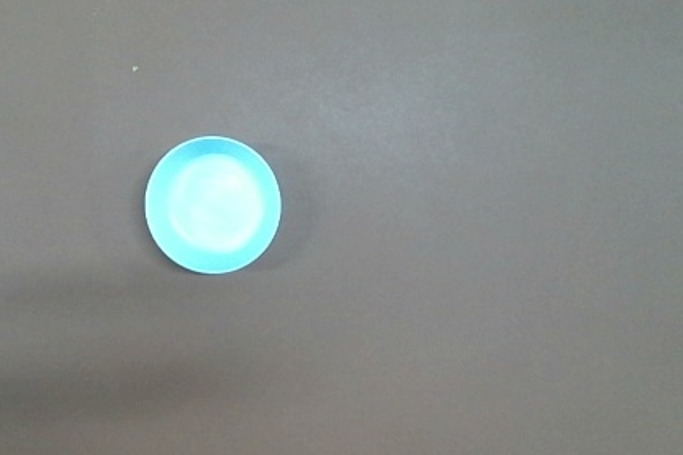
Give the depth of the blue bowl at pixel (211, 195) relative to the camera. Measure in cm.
57.9
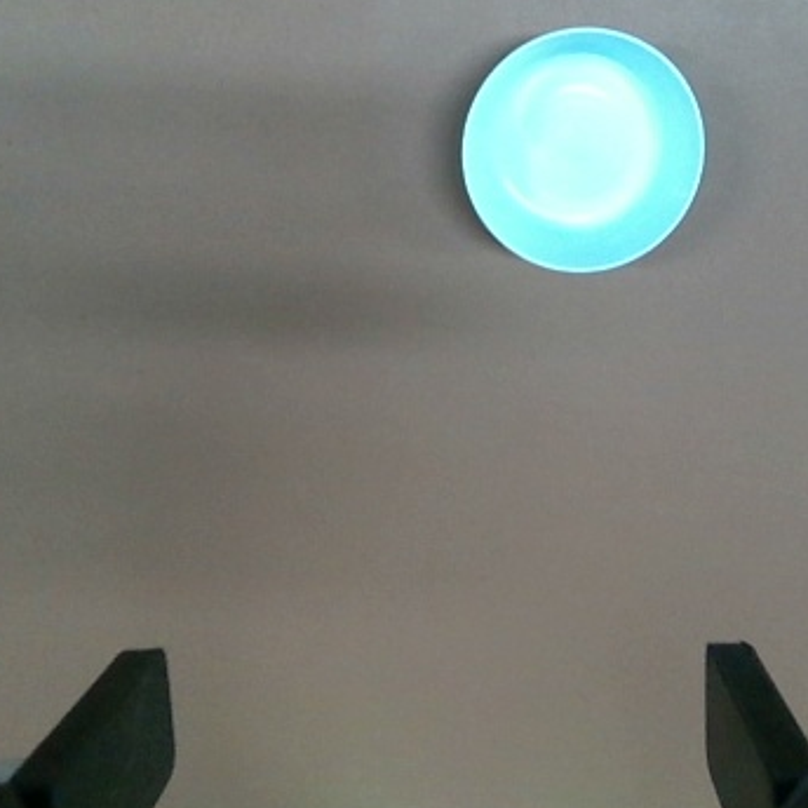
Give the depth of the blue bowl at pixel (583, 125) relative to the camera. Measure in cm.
47.2
